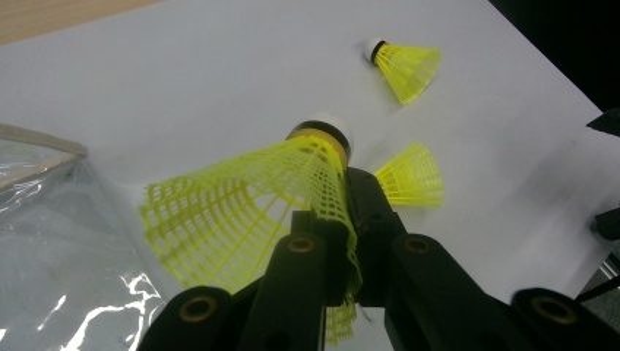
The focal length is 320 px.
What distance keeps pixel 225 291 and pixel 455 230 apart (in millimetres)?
303

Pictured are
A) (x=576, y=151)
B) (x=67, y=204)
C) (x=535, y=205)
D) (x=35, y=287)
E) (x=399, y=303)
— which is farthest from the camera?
(x=576, y=151)

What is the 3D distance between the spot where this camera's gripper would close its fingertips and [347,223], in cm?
3.0

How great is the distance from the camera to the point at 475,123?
1.232 ft

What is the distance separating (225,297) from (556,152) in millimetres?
455

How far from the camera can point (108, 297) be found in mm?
233

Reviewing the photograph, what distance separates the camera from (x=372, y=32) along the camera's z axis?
395 mm

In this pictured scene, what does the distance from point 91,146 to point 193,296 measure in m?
0.274

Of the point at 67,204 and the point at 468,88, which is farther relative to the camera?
the point at 468,88

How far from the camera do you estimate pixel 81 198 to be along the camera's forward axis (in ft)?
0.835

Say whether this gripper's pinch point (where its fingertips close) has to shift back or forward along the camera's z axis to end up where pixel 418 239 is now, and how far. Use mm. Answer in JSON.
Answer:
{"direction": "back", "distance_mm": 39}

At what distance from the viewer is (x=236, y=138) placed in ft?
0.998

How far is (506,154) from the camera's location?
367 millimetres

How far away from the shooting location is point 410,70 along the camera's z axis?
0.320 m

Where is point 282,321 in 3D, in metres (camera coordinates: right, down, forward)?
(-0.004, 0.024, 0.052)

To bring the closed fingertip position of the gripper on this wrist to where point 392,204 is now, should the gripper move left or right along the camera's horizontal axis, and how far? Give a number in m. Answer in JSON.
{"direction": "right", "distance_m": 0.065}

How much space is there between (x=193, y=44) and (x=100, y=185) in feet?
0.557

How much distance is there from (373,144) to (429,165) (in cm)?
7.7

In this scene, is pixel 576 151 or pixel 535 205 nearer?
pixel 535 205

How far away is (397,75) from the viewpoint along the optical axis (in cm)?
33.7

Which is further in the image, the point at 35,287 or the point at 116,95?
the point at 116,95

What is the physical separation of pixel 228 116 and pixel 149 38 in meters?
0.119

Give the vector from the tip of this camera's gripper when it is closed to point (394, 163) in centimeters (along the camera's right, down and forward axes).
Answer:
(6.5, -1.9, 17.1)

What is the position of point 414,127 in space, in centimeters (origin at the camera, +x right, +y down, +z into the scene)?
(11.6, -5.4, 35.4)

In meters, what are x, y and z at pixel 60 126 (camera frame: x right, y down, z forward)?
(-0.217, -0.043, 0.273)

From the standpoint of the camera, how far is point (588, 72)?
467 millimetres

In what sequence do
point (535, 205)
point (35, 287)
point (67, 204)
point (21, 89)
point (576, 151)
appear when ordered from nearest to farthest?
point (35, 287) < point (67, 204) < point (21, 89) < point (535, 205) < point (576, 151)
